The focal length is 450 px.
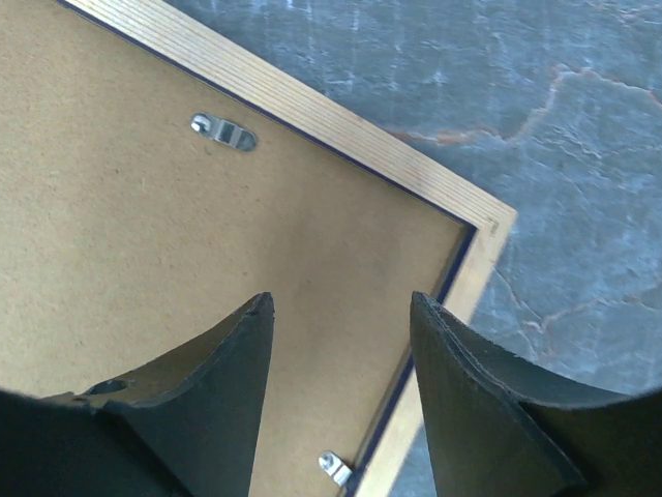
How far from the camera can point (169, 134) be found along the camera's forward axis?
0.523 ft

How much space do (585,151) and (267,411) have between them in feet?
0.637

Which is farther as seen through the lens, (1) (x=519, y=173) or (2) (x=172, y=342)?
(1) (x=519, y=173)

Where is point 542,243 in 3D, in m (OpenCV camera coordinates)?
(0.104, -0.002, 0.217)

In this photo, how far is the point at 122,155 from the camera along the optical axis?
0.513ft

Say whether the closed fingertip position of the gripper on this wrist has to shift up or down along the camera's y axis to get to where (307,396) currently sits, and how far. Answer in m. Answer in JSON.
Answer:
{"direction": "down", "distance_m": 0.044}

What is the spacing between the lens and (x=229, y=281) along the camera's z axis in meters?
0.172

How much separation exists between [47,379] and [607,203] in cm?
26.1

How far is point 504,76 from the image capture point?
199 mm

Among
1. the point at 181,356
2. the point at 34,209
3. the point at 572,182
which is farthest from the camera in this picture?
the point at 572,182

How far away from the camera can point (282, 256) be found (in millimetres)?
177

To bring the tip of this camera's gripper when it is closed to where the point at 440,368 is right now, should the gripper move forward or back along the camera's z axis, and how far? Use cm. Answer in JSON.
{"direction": "back", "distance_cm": 4.8}

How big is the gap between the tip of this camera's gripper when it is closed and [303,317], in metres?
0.037

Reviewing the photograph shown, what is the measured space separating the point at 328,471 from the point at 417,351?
9.5cm

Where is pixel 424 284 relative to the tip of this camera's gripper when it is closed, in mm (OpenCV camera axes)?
(38, -2, 47)

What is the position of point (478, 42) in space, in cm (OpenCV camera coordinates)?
(6.5, -9.0, 19.4)

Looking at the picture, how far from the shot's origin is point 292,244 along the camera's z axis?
17.8 centimetres

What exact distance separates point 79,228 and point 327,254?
3.53 inches

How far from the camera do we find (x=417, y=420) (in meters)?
0.194

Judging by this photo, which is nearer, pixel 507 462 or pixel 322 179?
pixel 507 462

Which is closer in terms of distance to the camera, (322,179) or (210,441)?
(210,441)

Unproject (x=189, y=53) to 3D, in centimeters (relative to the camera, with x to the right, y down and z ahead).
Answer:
(-4.8, -6.6, 15.2)

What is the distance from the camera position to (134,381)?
3.01 inches

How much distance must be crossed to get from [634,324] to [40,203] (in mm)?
286

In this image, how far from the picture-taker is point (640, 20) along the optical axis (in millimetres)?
217

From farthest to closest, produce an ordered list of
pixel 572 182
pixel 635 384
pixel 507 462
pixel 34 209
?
pixel 635 384
pixel 572 182
pixel 34 209
pixel 507 462

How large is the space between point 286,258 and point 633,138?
191mm
